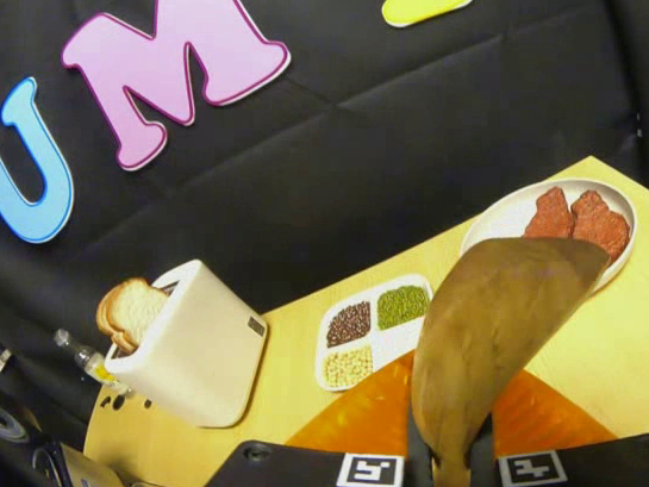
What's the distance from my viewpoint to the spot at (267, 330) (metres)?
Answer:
0.568 metres
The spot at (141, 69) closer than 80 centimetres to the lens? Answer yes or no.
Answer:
Yes
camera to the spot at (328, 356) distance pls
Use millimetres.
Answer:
432 millimetres
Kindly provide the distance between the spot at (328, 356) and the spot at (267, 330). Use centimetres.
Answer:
16.3 centimetres
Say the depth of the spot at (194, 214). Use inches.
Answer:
25.4 inches
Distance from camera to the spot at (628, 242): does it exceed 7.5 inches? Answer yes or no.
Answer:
Yes
